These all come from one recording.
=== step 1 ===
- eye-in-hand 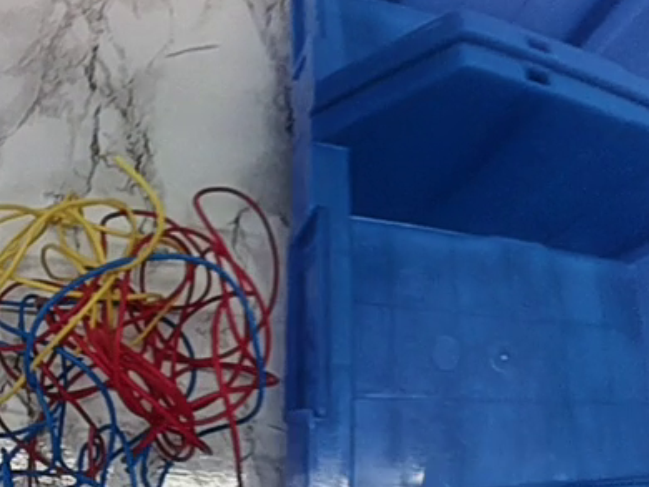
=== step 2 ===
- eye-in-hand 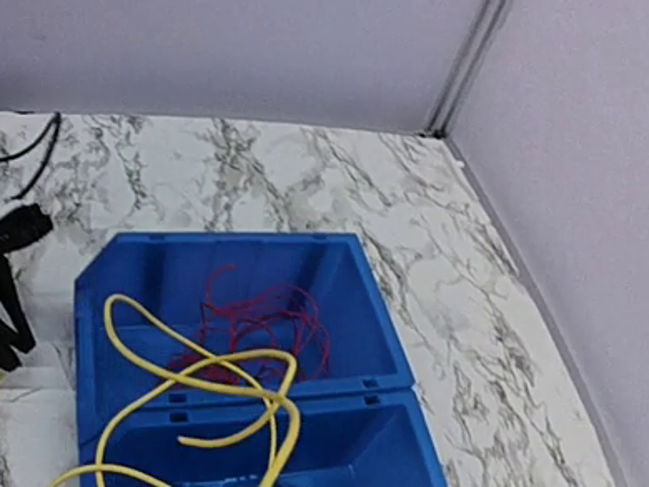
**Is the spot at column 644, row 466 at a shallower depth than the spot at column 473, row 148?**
Yes.

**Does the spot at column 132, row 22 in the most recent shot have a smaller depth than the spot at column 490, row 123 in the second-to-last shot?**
No.

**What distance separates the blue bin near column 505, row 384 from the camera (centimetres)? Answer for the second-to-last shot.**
26.2

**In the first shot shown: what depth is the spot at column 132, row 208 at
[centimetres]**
23.9

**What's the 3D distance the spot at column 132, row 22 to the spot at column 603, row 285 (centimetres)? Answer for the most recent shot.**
67.4

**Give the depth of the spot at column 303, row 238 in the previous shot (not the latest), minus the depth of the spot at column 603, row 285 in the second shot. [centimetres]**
-41.4

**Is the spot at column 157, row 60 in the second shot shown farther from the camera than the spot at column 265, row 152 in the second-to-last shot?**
Yes.

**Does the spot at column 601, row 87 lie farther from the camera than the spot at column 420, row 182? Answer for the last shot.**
No.

